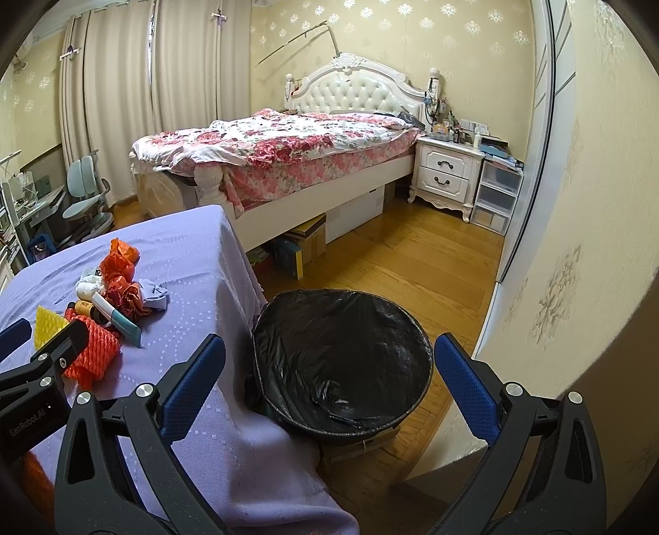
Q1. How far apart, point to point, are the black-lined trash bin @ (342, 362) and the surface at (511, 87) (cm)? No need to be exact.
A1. around 233 cm

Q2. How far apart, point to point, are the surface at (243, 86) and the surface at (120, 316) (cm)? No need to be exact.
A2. around 356 cm

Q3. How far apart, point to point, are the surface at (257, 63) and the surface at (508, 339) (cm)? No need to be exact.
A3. around 385 cm

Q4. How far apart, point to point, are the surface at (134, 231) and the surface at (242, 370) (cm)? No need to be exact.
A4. around 36 cm

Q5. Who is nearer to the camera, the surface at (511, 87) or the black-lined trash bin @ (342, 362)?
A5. the black-lined trash bin @ (342, 362)

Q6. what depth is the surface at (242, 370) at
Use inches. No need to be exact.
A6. around 13 in

